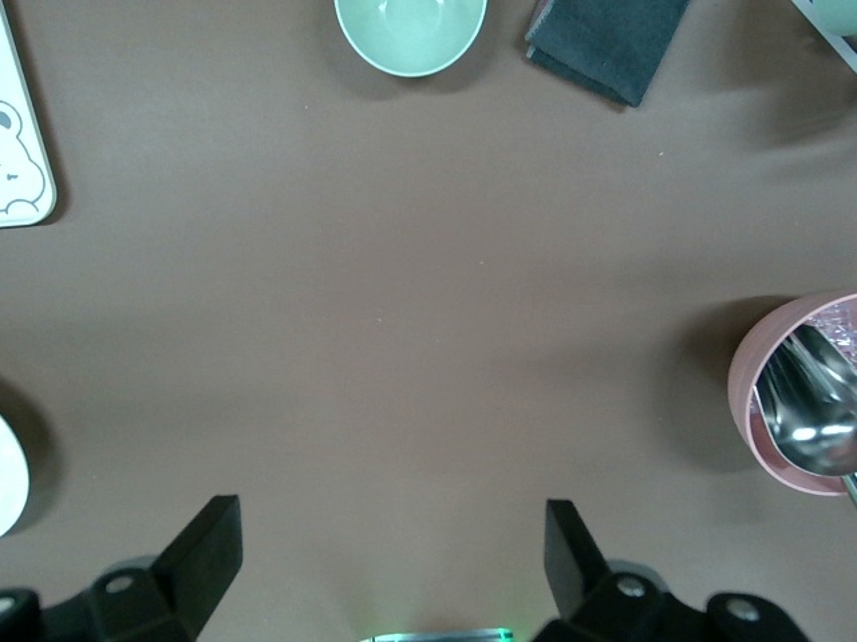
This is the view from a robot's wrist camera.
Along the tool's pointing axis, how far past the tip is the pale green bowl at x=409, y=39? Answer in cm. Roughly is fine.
32 cm
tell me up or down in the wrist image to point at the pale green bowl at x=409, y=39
up
